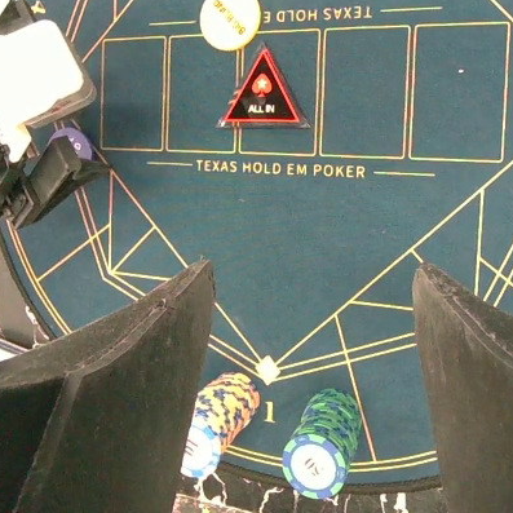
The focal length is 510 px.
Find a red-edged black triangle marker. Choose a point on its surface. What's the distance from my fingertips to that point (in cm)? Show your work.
Where the fingertips would meet: at (310, 275), depth ≈ 14.9 cm
Red-edged black triangle marker: at (265, 102), depth ≈ 36.4 cm
Forward = object depth - fingertip depth = 36.4 - 14.9 = 21.5 cm
Right of the fingertips ≈ -3.5 cm
Down from the fingertips ≈ -9.5 cm
Total distance = √(forward² + right² + down²) = √(21.5² + (-3.5)² + (-9.5)²) = 23.8 cm
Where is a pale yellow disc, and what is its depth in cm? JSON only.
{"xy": [230, 12], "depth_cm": 37.4}
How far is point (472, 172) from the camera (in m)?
0.33
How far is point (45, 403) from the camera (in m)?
0.06
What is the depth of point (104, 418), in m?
0.07
